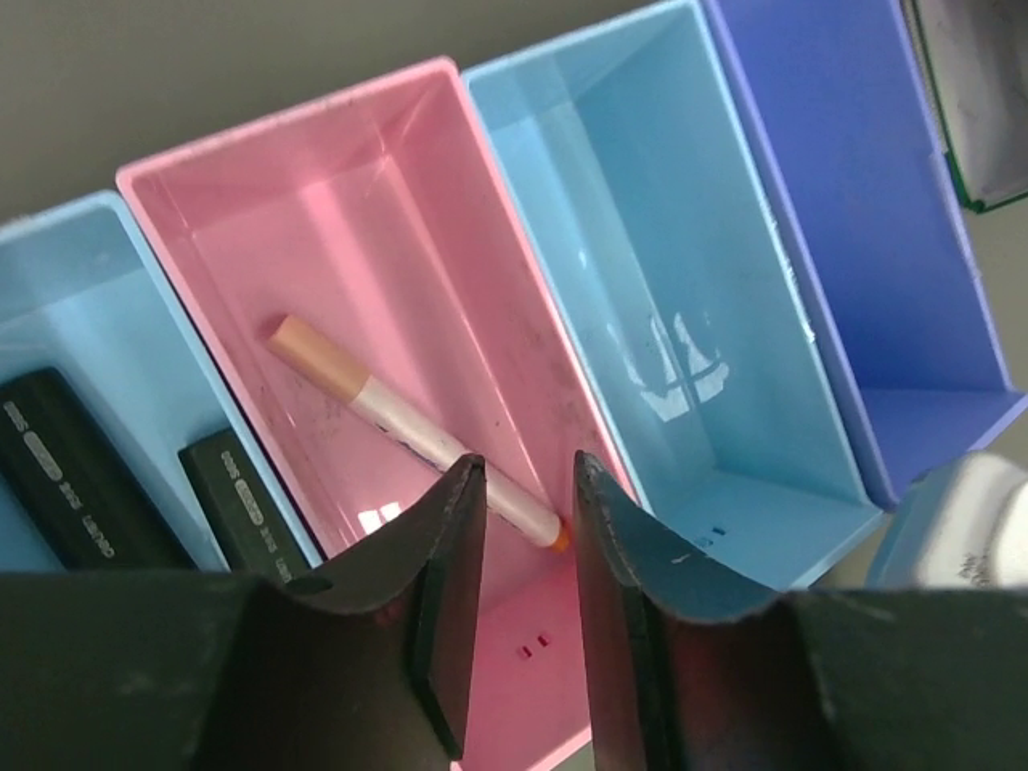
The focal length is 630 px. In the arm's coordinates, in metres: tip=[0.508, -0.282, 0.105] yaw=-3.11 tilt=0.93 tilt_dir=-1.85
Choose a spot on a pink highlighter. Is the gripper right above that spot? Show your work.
Pink highlighter: at (297, 344)
Going straight down, the gripper lands at: (452, 444)
Offset right in the picture ≈ -0.050 m
Offset up in the picture ≈ 0.032 m
Picture right, in the arm's axes = (cos(yaw), sin(yaw)) = (cos(-3.11), sin(-3.11)) = (-1.000, -0.032)
Picture up, in the arm's axes = (-sin(yaw), cos(yaw)) = (0.032, -1.000)
Move = offset right * picture right + offset up * picture up = -0.050 * (-1.000, -0.032) + 0.032 * (0.032, -1.000) = (0.051, -0.030) m
Goal = tip + move = (0.508, -0.282) + (0.051, -0.030) = (0.559, -0.312) m
Distance to move = sqrt(0.051^2 + (-0.030)^2) = 0.059 m
Lined up (within 0.02 m)? 0.059 >= 0.02, so no
